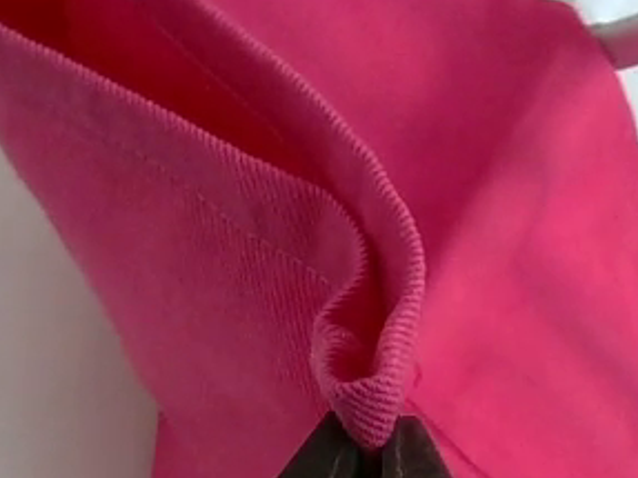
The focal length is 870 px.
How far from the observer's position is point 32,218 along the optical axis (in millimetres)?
344

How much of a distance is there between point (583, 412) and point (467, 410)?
80mm

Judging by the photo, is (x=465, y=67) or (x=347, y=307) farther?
(x=465, y=67)

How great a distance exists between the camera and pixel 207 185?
164mm

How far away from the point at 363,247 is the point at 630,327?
37.8 cm

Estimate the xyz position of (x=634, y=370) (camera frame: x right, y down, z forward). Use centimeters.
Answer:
(18.2, 7.5, 48.0)

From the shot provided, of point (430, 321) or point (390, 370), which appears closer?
point (390, 370)

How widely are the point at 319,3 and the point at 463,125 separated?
8.6 cm

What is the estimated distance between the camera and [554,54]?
0.421 m

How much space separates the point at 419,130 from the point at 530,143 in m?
0.054

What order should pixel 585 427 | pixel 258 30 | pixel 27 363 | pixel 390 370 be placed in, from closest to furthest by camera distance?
pixel 390 370 → pixel 27 363 → pixel 258 30 → pixel 585 427

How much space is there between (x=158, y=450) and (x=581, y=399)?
236 millimetres

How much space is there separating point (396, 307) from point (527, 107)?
30.1 cm

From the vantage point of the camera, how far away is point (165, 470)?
13.59 inches

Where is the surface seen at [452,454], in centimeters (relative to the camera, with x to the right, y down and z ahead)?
(6.6, 10.7, 41.9)

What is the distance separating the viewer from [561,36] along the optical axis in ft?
1.386

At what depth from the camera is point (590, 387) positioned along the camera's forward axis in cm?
46.6

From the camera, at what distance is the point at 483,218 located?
398 millimetres

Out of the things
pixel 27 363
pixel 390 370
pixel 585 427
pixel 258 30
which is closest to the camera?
pixel 390 370

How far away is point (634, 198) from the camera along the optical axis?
48.8 cm

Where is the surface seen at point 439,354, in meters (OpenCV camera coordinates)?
(0.057, 0.055, 0.409)

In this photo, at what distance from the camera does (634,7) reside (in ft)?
1.653

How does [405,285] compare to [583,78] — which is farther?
[583,78]
